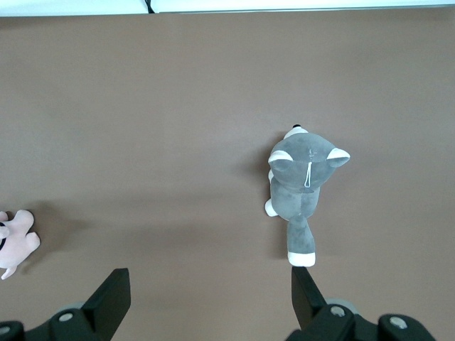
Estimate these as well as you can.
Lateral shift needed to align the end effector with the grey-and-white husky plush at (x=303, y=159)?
14.1 cm to the right

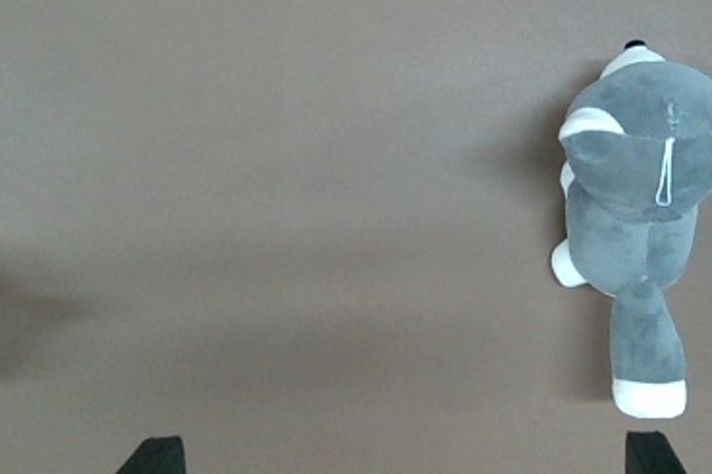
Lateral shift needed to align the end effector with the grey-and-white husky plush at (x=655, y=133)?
14.2 cm to the right

